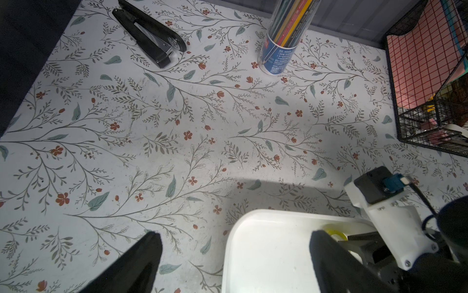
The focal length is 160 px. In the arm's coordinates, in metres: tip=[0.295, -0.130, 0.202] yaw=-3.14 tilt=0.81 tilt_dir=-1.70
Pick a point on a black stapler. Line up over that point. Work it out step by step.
Black stapler: pixel (155, 38)
Where the gripper would land: (217, 217)
Offset right in the picture ≈ -0.136 m
Offset up in the picture ≈ 0.315 m
Picture right, in the arm's axes = (cos(yaw), sin(yaw)) = (cos(-3.14), sin(-3.14)) = (-1.000, -0.002)
Picture up, in the arm's axes = (-sin(yaw), cos(yaw)) = (0.002, -1.000)
Move = offset right · picture right + offset up · picture up = -0.136 · (-1.000, -0.002) + 0.315 · (0.002, -1.000) = (0.137, -0.315) m
Target = tip + move = (0.295, -0.130) + (0.137, -0.315) = (0.432, -0.445) m
Distance to move = √(0.137² + (-0.315)²) = 0.344 m
Lined up already (within 0.02 m)? 0.344 ≥ 0.02, so no
